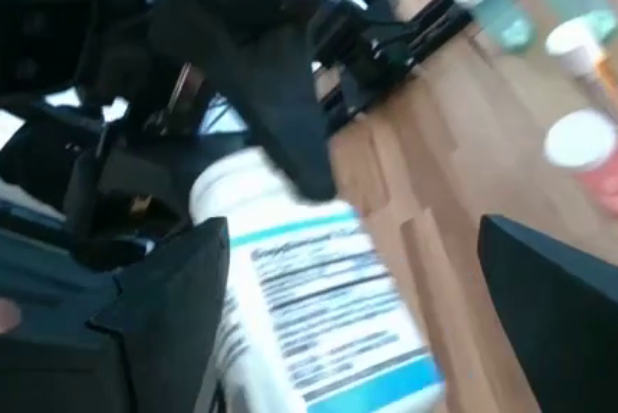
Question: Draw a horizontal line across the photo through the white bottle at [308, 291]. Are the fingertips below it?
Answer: No.

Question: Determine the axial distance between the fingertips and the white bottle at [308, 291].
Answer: Roughly 0.2 in.

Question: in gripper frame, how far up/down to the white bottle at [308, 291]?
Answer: Down 0.8 in.

